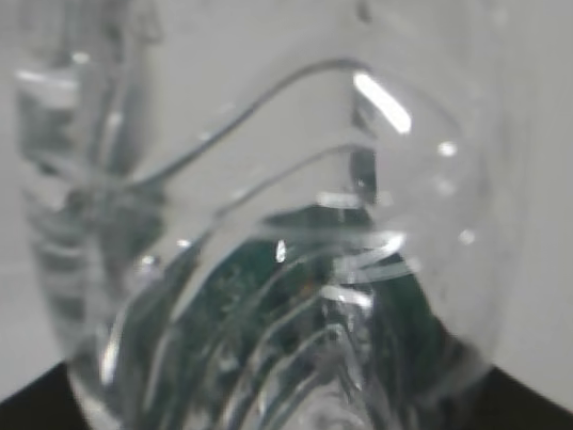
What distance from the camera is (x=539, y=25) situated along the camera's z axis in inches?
14.42

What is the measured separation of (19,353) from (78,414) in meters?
0.265

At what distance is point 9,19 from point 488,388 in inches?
10.06

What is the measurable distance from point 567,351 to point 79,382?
37.2cm

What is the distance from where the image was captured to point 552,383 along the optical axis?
0.372 meters

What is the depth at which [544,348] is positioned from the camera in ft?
1.224

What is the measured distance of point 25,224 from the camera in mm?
277

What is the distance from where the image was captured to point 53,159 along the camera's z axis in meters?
0.281

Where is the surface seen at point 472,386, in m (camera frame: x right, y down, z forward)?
(0.026, 0.024, 0.077)

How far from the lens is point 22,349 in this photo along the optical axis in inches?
11.79

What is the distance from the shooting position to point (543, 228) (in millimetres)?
371

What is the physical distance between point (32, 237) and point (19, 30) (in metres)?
0.107

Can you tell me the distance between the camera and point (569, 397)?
369 mm

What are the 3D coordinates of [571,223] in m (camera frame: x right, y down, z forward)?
(0.194, 0.005, 0.367)

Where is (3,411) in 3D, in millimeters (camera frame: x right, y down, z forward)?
(-37, 25, 69)

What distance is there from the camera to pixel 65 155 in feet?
0.927

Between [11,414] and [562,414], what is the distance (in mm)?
71
